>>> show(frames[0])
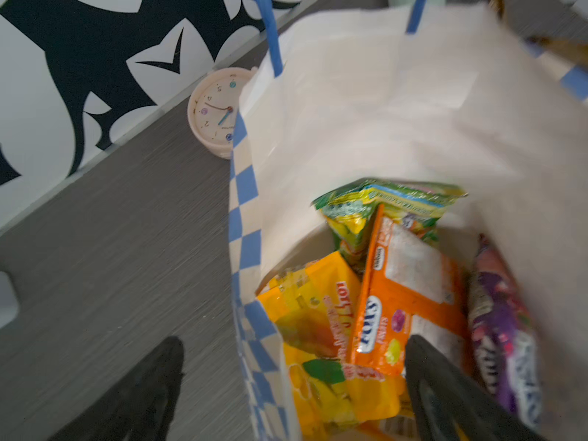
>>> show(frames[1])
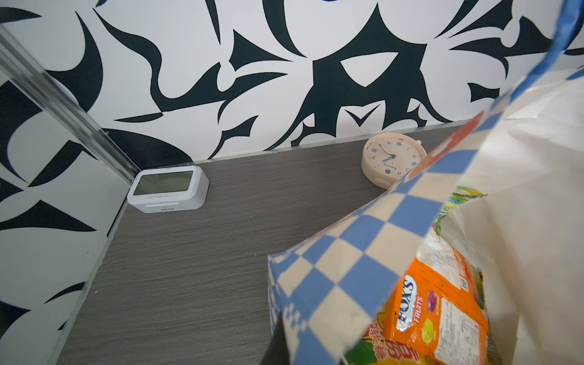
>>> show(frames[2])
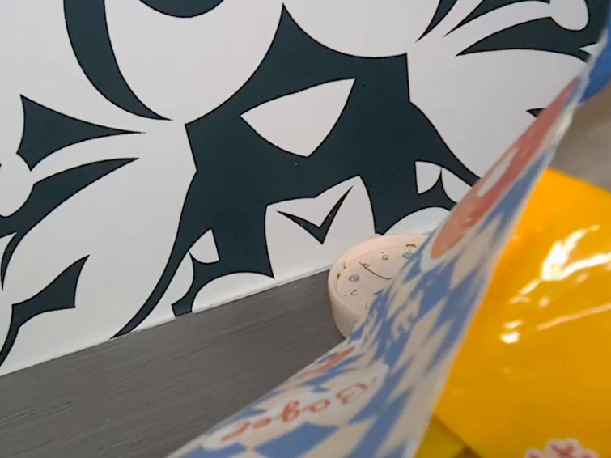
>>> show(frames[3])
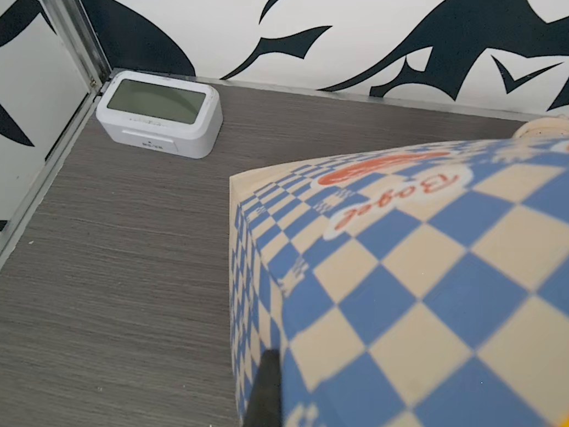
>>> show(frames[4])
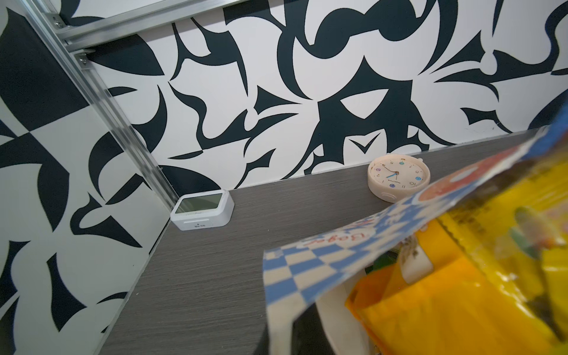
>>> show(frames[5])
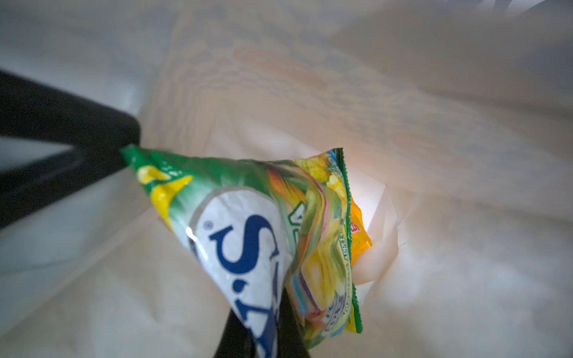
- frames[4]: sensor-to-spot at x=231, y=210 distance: 49.8 centimeters
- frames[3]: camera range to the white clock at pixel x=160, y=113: 41.4 centimeters
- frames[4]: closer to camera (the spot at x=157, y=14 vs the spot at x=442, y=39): The spot at x=157, y=14
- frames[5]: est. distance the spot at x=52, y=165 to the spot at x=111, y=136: 1.6 centimeters
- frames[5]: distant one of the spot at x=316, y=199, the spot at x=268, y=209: The spot at x=316, y=199
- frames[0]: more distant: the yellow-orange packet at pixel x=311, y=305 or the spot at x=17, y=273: The spot at x=17, y=273
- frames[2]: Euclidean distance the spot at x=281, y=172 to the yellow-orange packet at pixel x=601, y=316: 49.0 centimeters
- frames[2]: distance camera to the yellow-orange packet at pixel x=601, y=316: 9.6 centimeters
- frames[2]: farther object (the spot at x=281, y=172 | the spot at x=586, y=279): The spot at x=281, y=172
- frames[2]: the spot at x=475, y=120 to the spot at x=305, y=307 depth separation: 8.3 centimeters
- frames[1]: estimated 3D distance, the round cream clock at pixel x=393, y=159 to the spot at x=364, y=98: 15.1 centimeters
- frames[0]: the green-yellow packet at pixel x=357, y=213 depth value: 24.4 centimeters
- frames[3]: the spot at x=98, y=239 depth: 39.3 centimeters
